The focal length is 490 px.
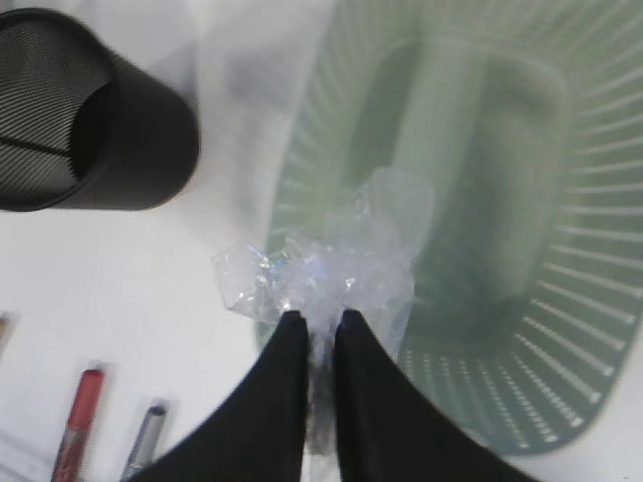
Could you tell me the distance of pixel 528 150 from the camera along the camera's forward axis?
0.910 ft

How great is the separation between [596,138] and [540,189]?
0.125 feet

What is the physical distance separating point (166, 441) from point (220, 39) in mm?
247

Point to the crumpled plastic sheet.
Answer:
(333, 266)

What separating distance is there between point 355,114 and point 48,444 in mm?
280

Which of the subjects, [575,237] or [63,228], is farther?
[63,228]

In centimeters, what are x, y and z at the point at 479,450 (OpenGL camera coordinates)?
(2.1, -3.0, -6.6)

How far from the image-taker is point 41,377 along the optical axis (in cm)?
31.3

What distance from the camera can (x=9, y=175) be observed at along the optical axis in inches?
9.40

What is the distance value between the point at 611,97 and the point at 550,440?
0.548ft

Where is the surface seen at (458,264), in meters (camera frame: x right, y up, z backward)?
(0.077, -0.024, -0.281)

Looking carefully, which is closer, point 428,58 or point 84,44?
point 84,44

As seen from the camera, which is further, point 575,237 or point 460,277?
point 460,277

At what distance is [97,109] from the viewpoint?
0.296 m

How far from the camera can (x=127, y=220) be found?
30.6 cm

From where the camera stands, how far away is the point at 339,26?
28.3 centimetres

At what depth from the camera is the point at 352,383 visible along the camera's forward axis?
0.285 ft

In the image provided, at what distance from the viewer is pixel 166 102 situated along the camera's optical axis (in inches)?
10.12
